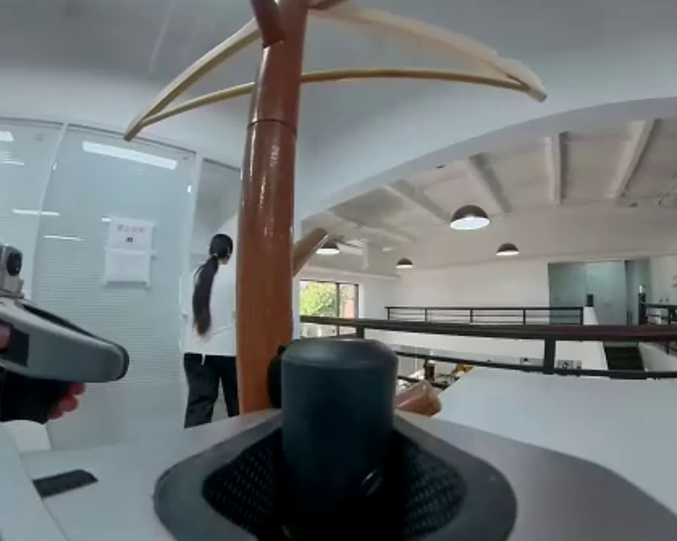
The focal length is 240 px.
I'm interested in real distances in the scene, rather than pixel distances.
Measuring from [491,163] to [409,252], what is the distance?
12.496 feet

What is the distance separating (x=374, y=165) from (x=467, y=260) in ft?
17.184

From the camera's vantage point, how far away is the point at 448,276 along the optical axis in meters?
6.648

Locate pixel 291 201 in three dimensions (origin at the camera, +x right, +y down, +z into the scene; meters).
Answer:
(-0.027, -0.041, 0.140)

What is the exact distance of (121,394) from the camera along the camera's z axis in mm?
1320

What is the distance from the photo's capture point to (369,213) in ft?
20.317

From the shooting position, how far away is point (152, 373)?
4.912 feet

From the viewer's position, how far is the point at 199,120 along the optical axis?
189.3 cm

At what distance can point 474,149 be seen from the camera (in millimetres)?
1467

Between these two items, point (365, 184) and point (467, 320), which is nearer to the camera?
point (365, 184)

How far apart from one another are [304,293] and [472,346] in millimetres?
4466

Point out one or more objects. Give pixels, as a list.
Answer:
- black folded umbrella [340,393]

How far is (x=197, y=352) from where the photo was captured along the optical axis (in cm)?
161.7

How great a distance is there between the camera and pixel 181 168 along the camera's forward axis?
1.760 m

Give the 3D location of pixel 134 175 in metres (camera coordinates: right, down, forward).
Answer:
(-1.551, -0.759, 1.507)

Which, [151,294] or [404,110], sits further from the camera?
[404,110]

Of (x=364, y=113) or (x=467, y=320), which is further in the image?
(x=467, y=320)

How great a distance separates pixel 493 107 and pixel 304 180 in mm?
1907
